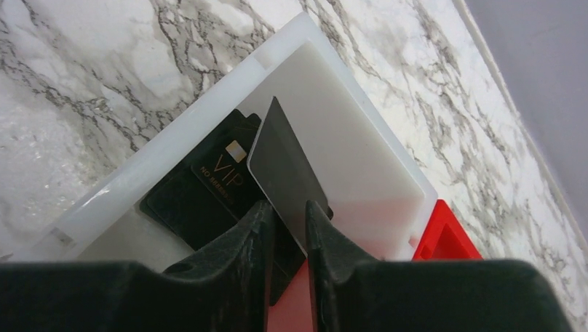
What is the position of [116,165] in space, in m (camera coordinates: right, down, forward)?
(-0.089, 0.000, 0.159)

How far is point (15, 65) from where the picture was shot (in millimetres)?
142

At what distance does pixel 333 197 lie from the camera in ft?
0.666

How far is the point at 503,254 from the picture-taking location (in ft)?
1.198

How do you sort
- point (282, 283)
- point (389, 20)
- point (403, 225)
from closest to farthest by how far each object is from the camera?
point (403, 225) → point (282, 283) → point (389, 20)

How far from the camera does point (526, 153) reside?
442 mm

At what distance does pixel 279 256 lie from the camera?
179 mm

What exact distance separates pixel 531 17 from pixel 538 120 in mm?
155

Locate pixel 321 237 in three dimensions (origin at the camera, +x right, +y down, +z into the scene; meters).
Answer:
(0.008, 0.022, 0.096)

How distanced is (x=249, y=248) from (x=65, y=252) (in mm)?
47

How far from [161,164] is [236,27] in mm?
143

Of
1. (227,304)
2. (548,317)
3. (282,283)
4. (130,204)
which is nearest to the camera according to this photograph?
(548,317)

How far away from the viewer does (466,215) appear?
13.05 inches

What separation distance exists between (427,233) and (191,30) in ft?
0.583

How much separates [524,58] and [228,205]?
0.448 meters

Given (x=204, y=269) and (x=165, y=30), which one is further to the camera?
(x=165, y=30)

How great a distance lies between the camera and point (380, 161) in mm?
163

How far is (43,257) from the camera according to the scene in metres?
0.079

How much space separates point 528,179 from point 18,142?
0.540 metres

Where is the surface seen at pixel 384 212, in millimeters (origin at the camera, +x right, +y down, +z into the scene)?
(51, 26, 176)

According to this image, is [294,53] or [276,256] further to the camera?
[276,256]

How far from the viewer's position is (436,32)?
0.349 m

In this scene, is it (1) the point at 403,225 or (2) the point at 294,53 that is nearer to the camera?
(2) the point at 294,53
